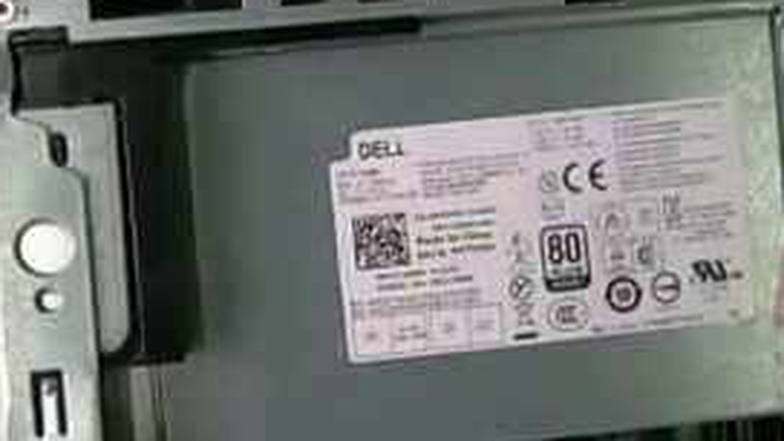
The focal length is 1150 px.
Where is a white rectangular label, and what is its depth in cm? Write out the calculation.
Position in the image: (577, 223)
Endpoints: (337, 249), (744, 206)
Size in the image = sqrt((744 - 337)**2 + (249 - 206)**2) = 409 px
Real size ~ 7.7 cm
Distance = focal length * real size / size in the image = 1150 * 7.7 / 409 = 21.7 cm
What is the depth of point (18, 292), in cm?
19.5
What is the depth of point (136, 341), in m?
0.199
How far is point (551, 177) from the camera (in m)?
0.213
